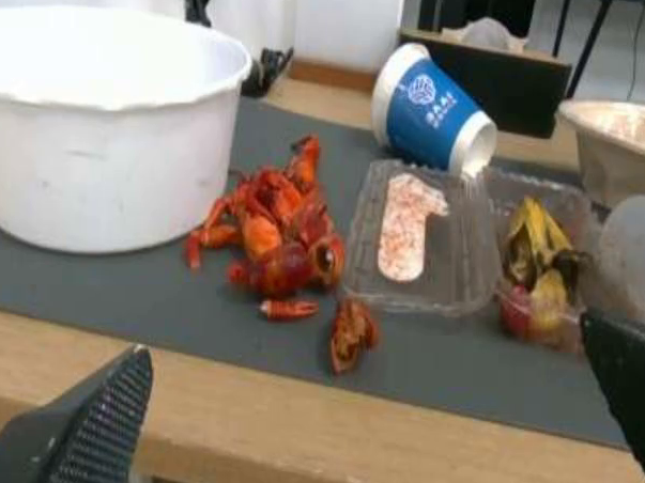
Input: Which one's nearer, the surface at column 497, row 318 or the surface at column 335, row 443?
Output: the surface at column 335, row 443
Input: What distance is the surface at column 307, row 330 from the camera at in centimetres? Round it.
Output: 30 centimetres
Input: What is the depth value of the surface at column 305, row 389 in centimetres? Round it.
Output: 27 centimetres
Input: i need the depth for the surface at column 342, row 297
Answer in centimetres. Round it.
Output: 33 centimetres
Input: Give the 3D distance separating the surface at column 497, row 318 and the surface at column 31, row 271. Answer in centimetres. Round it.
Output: 29 centimetres
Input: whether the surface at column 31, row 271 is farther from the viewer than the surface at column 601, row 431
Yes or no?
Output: yes
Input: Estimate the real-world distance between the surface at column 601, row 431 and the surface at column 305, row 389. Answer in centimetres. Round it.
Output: 16 centimetres
